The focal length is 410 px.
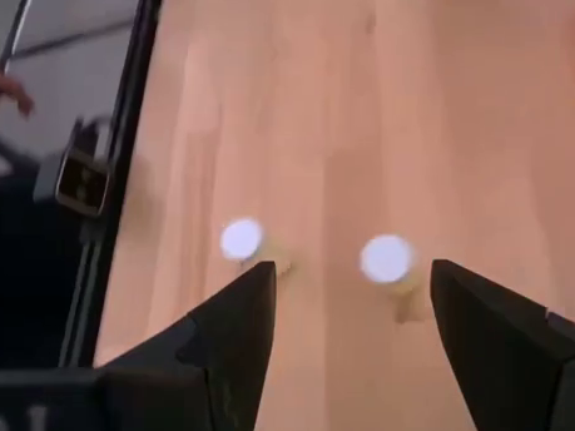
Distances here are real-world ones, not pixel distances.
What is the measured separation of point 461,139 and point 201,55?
28.4cm

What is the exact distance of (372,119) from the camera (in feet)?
1.056

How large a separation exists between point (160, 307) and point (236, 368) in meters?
0.277

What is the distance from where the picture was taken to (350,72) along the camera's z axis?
34.9 centimetres

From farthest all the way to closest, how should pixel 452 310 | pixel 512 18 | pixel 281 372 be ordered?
pixel 512 18 → pixel 281 372 → pixel 452 310

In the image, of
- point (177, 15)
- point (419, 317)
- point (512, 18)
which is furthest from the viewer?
point (177, 15)

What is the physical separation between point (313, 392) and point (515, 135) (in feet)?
0.735

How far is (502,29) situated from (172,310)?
1.131ft

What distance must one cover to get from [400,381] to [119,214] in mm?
284

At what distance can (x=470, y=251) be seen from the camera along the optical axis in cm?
25.7

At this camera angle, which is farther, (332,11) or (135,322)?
(332,11)

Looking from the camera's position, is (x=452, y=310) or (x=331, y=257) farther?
(x=331, y=257)

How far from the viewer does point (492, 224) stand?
0.843ft

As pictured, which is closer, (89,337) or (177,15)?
(89,337)

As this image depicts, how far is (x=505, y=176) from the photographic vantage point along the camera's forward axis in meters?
0.265

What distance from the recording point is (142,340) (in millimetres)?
326

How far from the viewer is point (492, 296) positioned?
0.258 ft

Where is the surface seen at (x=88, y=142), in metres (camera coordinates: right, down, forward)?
(-0.203, -0.075, 0.434)

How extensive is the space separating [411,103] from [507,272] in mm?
149

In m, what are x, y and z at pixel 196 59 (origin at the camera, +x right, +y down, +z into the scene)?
(-0.094, -0.163, 0.431)

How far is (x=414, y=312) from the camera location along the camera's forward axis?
25.7 cm

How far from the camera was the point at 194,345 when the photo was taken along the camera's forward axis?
0.214 feet

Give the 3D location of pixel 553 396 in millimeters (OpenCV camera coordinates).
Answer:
(40, 28, 58)
